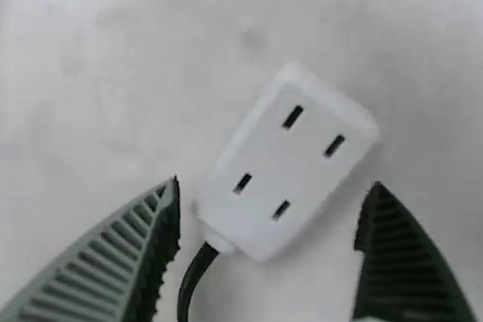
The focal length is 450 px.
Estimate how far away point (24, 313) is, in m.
0.08
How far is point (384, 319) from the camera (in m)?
0.08
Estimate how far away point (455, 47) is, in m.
0.12
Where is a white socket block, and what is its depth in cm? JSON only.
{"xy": [286, 163], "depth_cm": 13.3}
